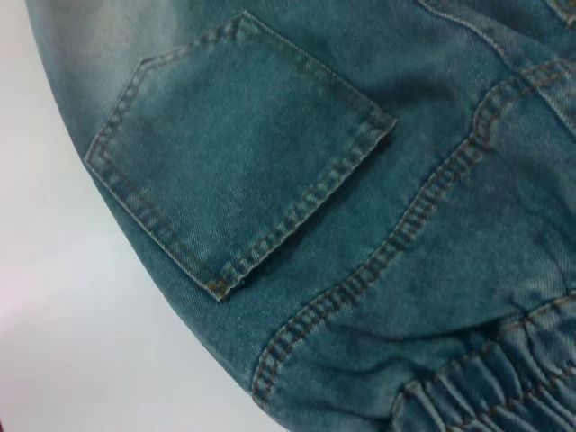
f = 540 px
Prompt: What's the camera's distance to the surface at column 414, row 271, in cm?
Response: 21.9

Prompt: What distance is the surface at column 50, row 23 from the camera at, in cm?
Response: 34.1

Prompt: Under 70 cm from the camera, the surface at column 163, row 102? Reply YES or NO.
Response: YES.

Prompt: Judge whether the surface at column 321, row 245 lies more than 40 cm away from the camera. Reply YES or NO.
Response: NO.

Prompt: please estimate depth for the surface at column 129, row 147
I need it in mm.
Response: 290

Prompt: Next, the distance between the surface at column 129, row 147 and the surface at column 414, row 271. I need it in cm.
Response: 16.4

